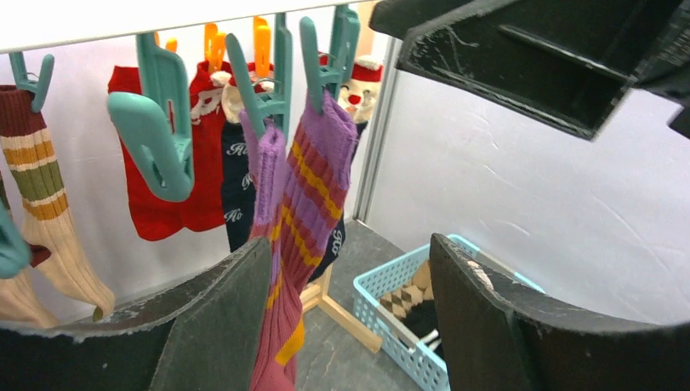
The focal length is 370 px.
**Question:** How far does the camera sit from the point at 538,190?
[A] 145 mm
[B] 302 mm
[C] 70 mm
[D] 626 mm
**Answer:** [D] 626 mm

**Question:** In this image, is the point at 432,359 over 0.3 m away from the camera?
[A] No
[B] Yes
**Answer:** [B] Yes

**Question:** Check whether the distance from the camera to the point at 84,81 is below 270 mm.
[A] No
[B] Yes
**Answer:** [A] No

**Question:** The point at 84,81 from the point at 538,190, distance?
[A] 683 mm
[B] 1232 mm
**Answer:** [A] 683 mm

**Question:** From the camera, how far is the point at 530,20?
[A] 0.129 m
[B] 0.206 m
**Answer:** [A] 0.129 m

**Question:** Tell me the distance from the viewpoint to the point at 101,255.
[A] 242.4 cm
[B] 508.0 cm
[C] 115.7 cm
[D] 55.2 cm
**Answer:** [D] 55.2 cm

